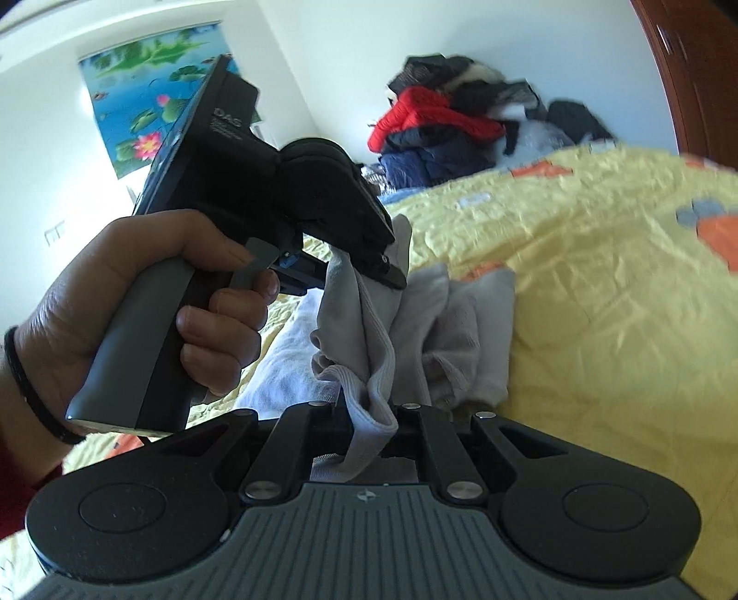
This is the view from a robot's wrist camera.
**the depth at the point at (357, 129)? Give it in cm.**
250 centimetres

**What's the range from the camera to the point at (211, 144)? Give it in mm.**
133 millimetres

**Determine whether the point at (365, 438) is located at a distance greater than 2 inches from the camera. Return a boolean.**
true

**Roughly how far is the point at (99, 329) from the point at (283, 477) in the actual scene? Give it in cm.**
10 centimetres

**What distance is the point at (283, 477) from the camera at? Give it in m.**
0.06 metres

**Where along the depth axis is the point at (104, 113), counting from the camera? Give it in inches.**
62 inches

